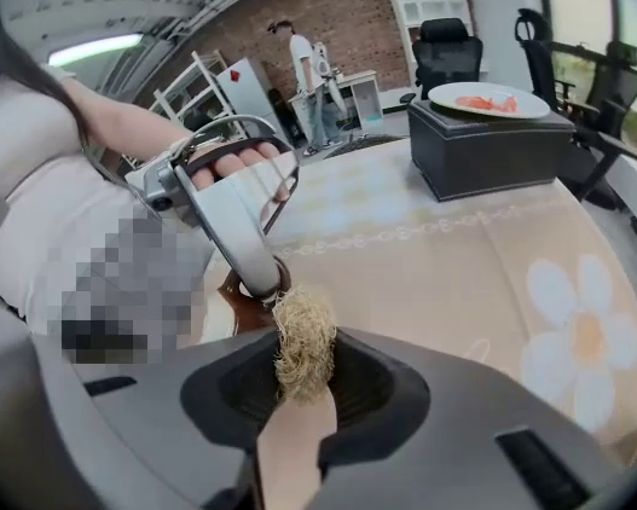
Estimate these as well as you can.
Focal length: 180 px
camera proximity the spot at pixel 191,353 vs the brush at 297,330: the spot at pixel 191,353
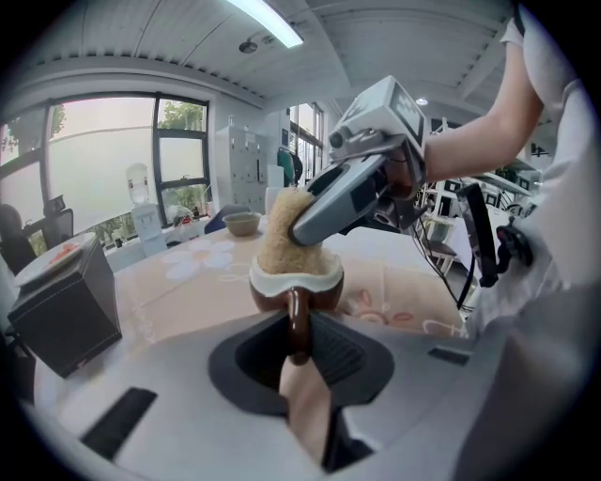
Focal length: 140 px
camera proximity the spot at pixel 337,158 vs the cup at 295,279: the cup at 295,279
